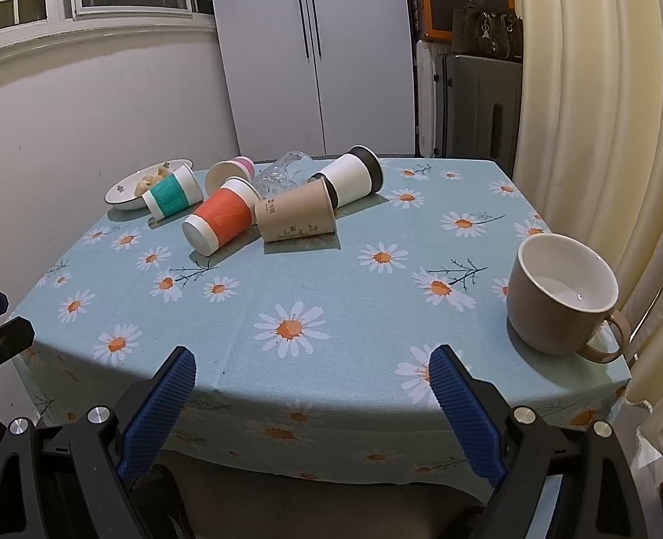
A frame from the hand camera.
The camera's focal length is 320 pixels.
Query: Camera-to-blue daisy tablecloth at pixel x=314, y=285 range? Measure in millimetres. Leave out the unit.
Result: 323
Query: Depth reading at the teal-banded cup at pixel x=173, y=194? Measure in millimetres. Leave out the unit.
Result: 454
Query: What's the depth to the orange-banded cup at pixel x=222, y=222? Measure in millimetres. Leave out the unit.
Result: 360
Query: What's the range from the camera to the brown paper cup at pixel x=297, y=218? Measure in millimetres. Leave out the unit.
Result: 355
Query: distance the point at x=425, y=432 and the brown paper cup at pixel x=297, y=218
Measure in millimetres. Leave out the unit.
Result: 257
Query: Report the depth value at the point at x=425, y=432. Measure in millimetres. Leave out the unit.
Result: 218
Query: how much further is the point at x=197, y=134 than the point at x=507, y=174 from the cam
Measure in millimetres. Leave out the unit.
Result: 181
